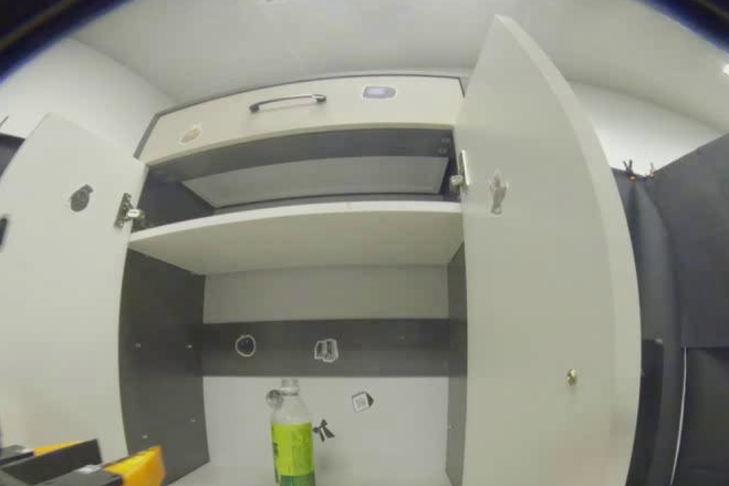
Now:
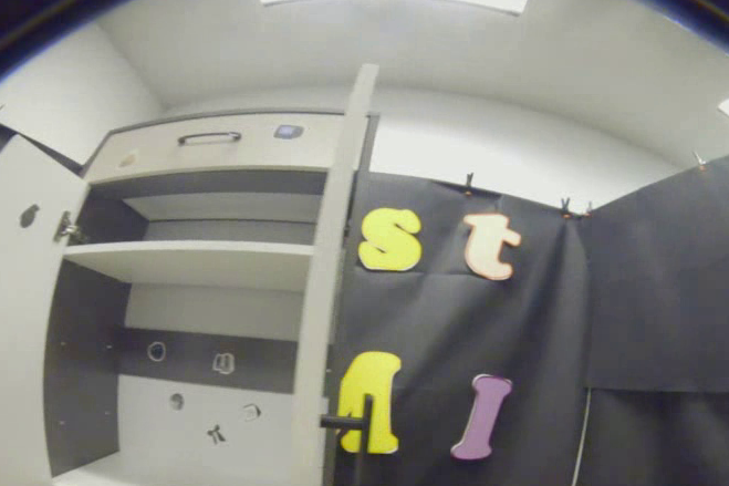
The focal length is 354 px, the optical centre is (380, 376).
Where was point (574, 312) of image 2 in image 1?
[660, 273]
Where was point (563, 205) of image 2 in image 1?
[627, 167]
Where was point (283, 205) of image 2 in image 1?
[374, 173]
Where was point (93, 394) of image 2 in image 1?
[176, 401]
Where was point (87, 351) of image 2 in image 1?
[166, 352]
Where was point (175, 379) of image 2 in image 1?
[269, 374]
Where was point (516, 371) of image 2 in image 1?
hidden
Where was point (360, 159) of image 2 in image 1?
[458, 115]
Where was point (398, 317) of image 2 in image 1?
hidden
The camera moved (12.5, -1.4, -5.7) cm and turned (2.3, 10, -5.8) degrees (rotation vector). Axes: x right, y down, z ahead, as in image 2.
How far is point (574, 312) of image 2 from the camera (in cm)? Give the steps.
In image 1: (660, 273)
Lens distortion: too large to triangulate
Depth by eye ≈ 104.8 cm
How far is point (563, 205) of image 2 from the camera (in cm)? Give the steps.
In image 1: (627, 167)
Lens distortion: too large to triangulate
Depth by eye ≈ 108.9 cm
